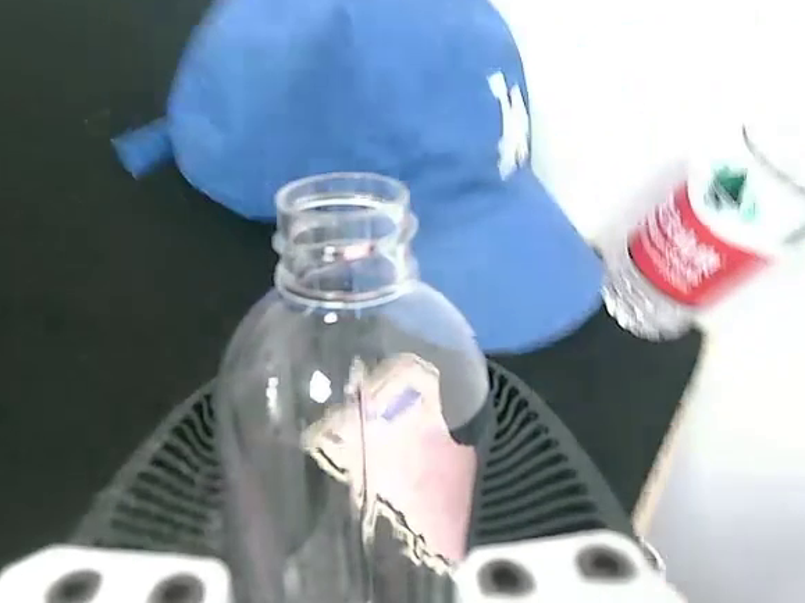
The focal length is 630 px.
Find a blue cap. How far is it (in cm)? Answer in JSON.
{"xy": [353, 57], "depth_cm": 25.2}
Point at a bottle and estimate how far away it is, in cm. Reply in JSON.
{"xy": [747, 206], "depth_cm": 31.2}
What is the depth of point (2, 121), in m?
0.287
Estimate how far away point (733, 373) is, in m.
0.444
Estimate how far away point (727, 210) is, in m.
0.317
